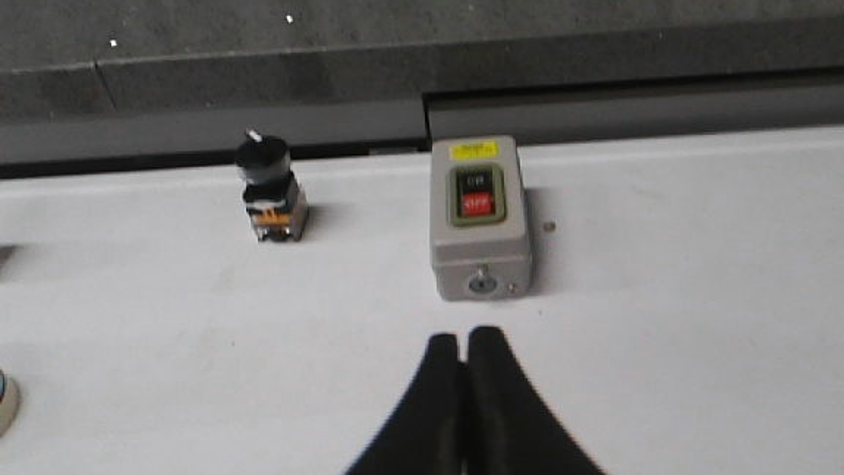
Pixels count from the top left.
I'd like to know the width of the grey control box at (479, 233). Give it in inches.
Around 2.2 in.
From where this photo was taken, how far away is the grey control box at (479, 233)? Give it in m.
Around 0.409 m.
